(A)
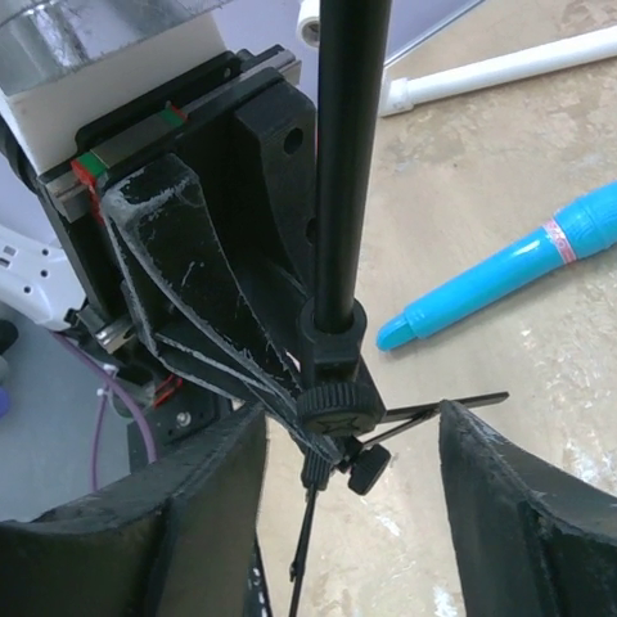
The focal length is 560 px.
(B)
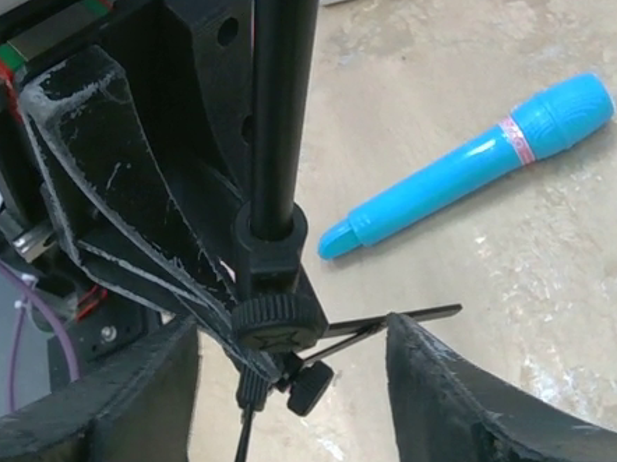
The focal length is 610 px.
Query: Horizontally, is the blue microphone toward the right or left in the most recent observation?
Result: Right
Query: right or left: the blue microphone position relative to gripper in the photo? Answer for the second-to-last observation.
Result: Right
